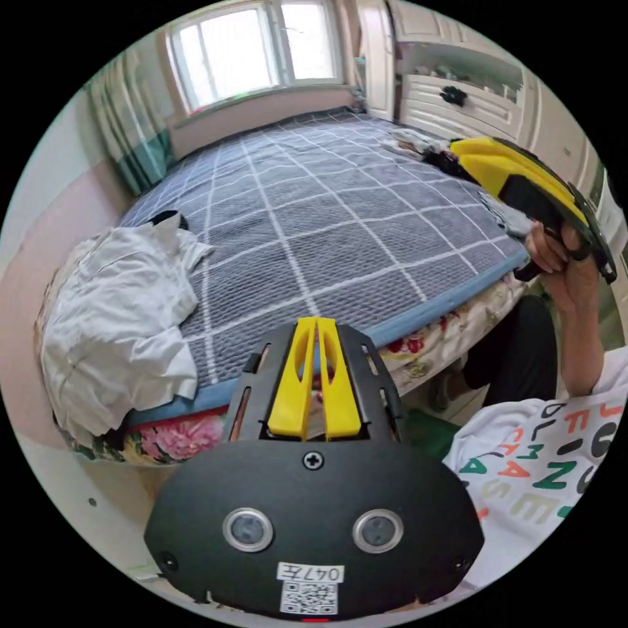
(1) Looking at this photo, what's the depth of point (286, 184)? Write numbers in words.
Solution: five hundred ten millimetres
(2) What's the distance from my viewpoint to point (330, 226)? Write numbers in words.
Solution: three hundred ninety-two millimetres
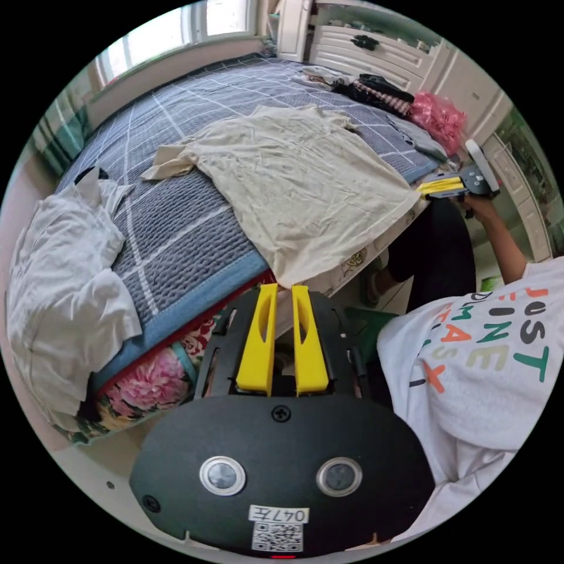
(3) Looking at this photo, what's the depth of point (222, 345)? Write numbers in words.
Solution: seventy-five millimetres
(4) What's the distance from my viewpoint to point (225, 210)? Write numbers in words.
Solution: two hundred thirty-five millimetres
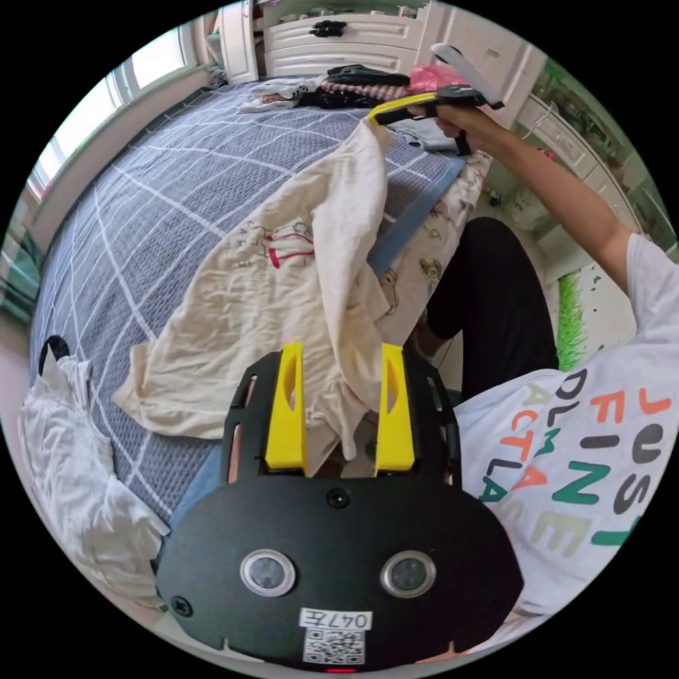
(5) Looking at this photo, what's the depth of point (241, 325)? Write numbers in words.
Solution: two hundred seventeen millimetres
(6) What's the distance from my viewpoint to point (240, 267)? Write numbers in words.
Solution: two hundred thirty-four millimetres
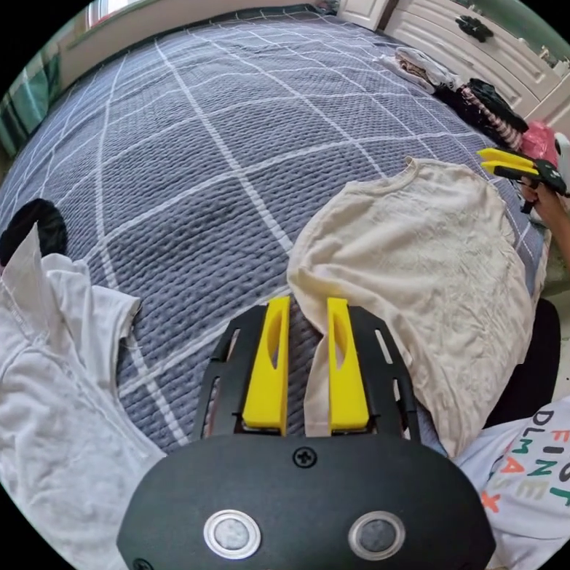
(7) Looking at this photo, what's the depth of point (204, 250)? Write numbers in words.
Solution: two hundred four millimetres
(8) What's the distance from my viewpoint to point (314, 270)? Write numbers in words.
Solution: two hundred six millimetres
